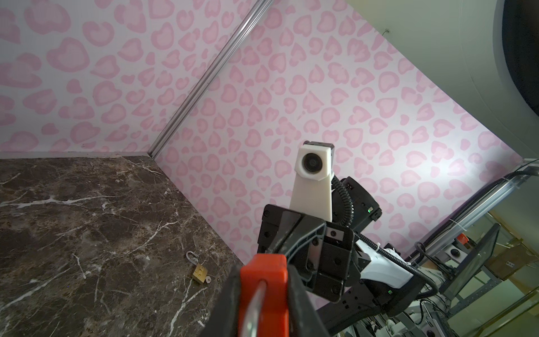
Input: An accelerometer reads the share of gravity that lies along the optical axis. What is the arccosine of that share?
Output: about 81°
